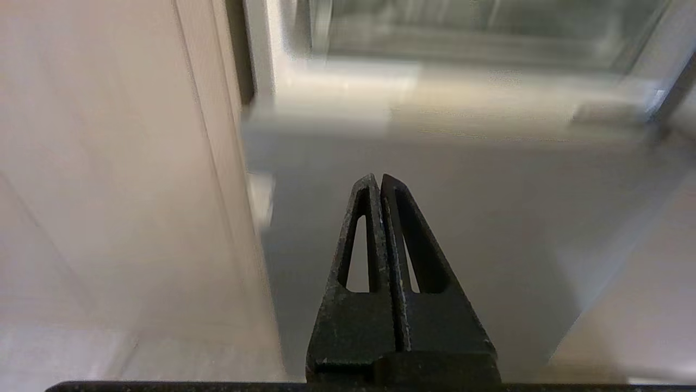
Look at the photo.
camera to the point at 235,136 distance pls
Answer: about 60.5 centimetres
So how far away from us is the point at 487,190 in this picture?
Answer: about 56.3 centimetres
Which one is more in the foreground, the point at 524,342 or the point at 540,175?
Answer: the point at 540,175
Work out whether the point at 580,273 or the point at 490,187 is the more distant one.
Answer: the point at 580,273
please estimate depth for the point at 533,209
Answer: about 58.8 centimetres
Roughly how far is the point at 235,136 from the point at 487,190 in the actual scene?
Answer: about 43.2 centimetres
